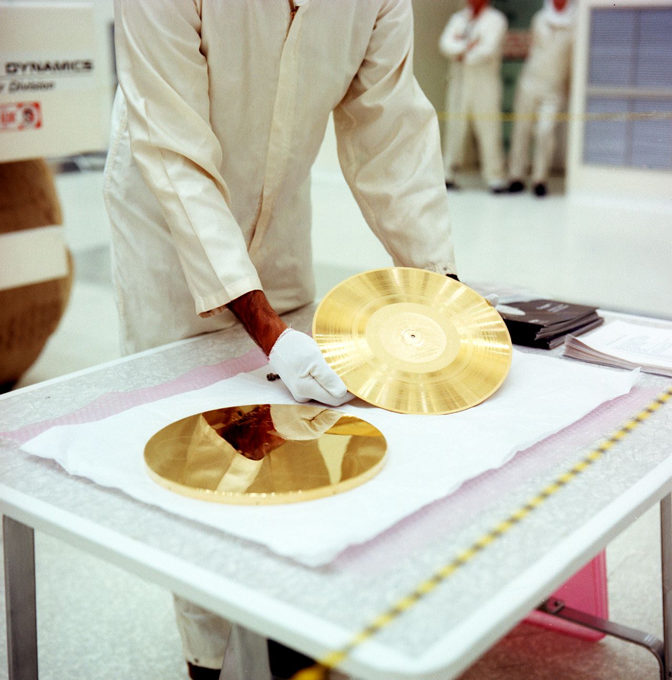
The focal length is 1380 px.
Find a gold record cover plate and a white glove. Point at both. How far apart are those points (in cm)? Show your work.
Gold record cover plate: pixel (265, 455), depth ≈ 168.3 cm
White glove: pixel (306, 370), depth ≈ 186.0 cm
Offset across the image ≈ 11.0 cm
Depth offset = 186.0 - 168.3 = 17.7 cm
Straight-line distance = √(offset across the image² + depth offset²) = √(11.0² + 17.7²) = 20.8 cm
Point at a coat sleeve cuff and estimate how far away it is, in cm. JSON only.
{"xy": [225, 296], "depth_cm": 199.9}
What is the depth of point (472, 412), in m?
1.862
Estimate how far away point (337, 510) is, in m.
1.575
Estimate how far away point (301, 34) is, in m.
2.072
